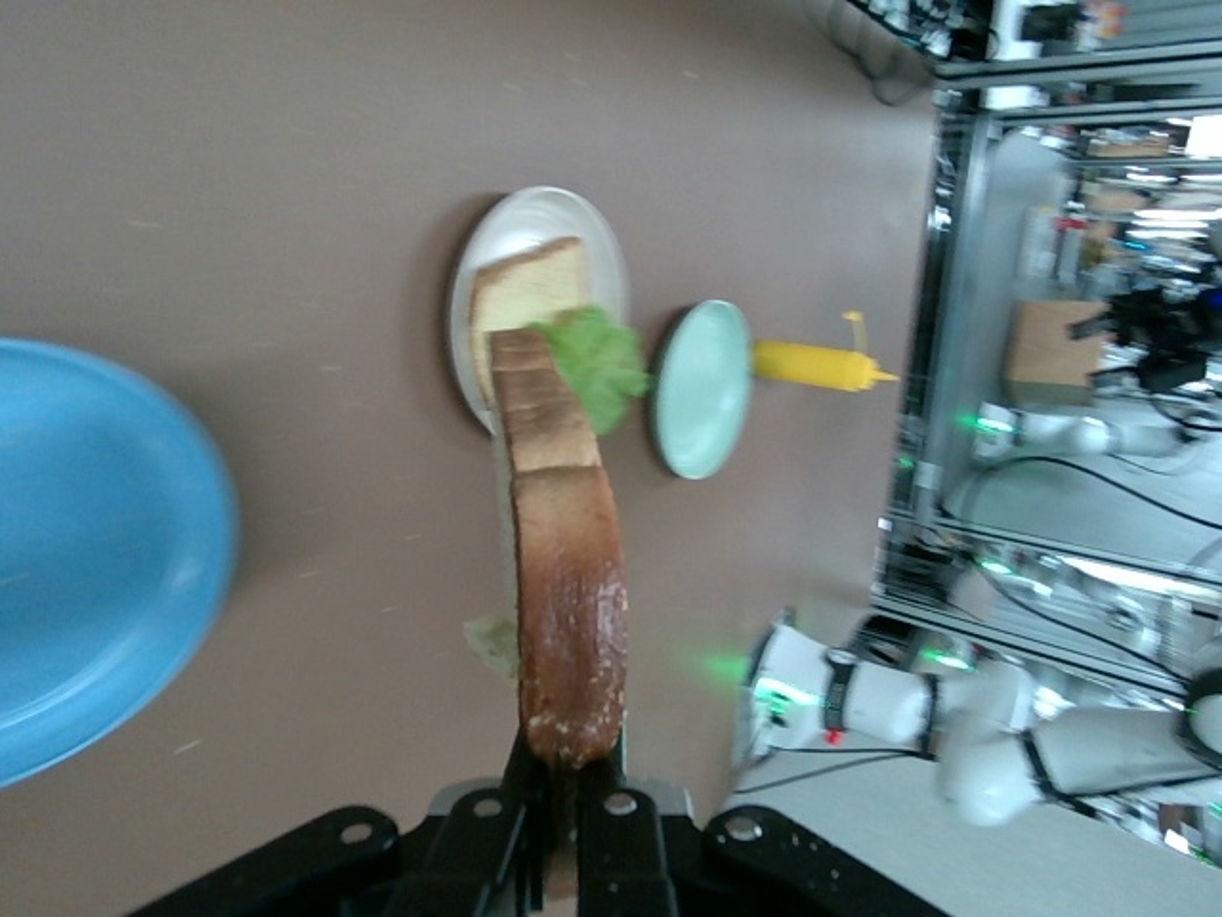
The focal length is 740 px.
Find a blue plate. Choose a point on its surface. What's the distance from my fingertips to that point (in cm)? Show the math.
Where the fingertips would meet: at (571, 746), depth ~ 16.4 cm
Blue plate: at (117, 495), depth ~ 36.1 cm
Ahead = object depth - fingertip depth = 36.1 - 16.4 = 19.7 cm
Right of the fingertips ~ -23.6 cm
Down from the fingertips ~ -4.8 cm
Distance = sqrt(ahead**2 + right**2 + down**2) = sqrt(19.7**2 + (-23.6)**2 + (-4.8)**2) = 31.1 cm
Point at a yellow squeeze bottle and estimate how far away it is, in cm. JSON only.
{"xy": [846, 371], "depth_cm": 89.3}
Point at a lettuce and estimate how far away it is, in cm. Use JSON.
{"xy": [596, 352], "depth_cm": 53.3}
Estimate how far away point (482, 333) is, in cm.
52.9
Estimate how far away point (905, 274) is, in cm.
153.5
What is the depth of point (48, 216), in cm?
32.6
